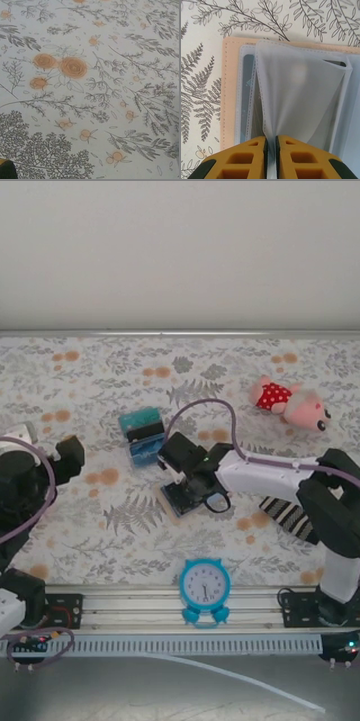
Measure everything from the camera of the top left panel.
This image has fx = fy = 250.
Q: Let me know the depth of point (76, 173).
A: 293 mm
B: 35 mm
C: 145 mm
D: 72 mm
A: A
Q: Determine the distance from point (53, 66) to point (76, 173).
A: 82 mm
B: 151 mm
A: B
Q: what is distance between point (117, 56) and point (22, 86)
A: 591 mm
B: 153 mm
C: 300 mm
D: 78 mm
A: B
